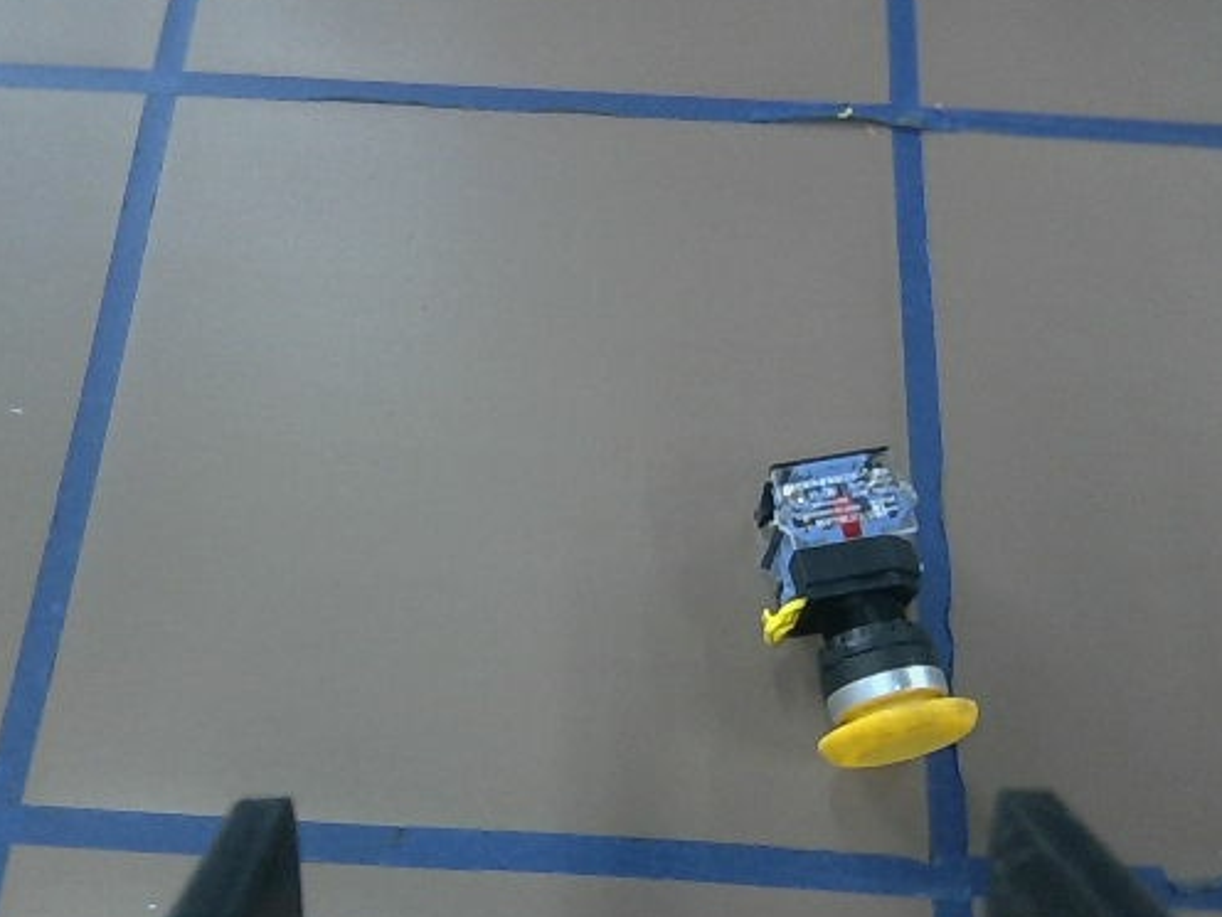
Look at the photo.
The longest measurement of the yellow cap @ (907, 725) is around 1.5 in.
